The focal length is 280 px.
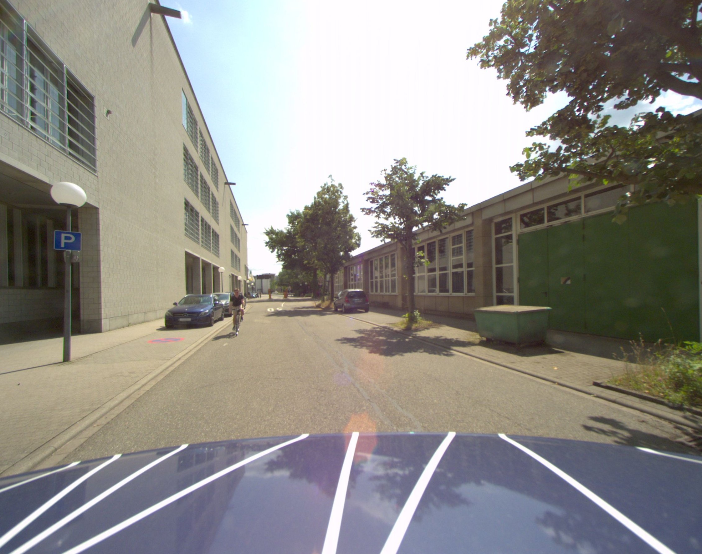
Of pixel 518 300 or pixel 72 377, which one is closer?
pixel 72 377

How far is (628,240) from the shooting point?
718cm

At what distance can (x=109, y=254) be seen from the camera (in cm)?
1170

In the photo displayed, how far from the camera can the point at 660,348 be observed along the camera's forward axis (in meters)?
6.48

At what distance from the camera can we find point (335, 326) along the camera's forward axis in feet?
41.9

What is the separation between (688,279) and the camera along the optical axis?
612cm

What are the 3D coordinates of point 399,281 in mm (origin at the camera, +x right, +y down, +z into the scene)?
(3282, 362, 19152)

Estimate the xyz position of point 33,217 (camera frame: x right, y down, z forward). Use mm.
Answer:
(-12345, -2303, 11424)

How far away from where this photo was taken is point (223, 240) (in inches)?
1592

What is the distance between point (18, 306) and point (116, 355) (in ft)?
21.5

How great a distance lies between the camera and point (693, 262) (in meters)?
6.07

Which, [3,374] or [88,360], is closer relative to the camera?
[3,374]

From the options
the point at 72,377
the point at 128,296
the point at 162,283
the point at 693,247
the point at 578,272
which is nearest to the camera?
the point at 72,377

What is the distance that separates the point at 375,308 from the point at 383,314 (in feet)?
17.9

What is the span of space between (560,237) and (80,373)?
13.0 meters

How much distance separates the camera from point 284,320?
52.0 feet

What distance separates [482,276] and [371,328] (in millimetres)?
5019

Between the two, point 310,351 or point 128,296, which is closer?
point 310,351

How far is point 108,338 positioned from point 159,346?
10.4 ft

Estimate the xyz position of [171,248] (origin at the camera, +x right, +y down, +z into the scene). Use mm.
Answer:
(-12475, -1940, 20151)

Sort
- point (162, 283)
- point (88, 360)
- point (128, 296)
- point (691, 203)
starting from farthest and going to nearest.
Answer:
1. point (162, 283)
2. point (128, 296)
3. point (88, 360)
4. point (691, 203)

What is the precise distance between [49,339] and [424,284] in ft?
57.0

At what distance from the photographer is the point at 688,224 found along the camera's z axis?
6142 mm
